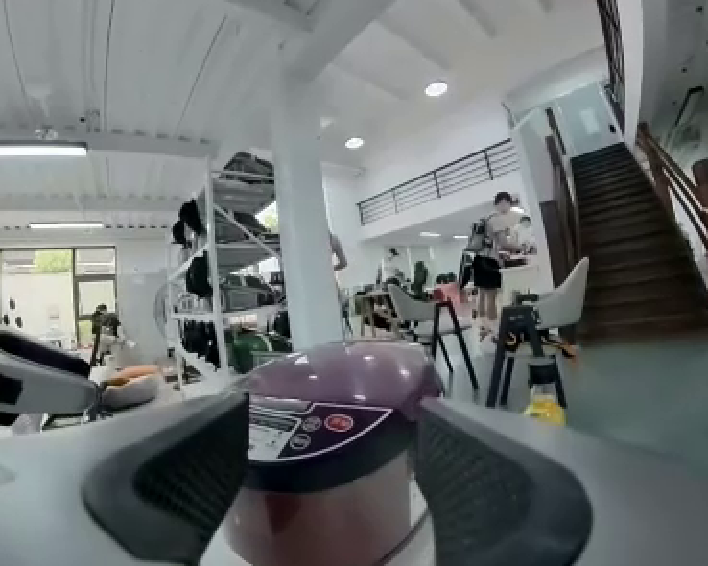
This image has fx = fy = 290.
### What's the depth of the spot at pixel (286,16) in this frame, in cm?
130.9 cm

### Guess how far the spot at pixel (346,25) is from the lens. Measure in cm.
133.3 cm

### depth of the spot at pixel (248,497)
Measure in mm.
209 mm

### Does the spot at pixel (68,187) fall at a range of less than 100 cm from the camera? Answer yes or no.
no

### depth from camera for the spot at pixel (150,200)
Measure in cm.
386.5 cm

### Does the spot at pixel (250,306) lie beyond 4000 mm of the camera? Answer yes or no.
no

